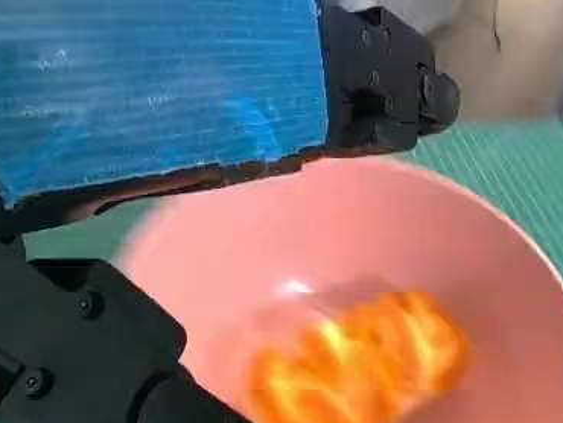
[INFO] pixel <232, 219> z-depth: 29.5 centimeters.
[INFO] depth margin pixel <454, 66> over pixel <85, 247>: 125.9 centimeters.
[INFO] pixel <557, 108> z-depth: 113.1 centimeters.
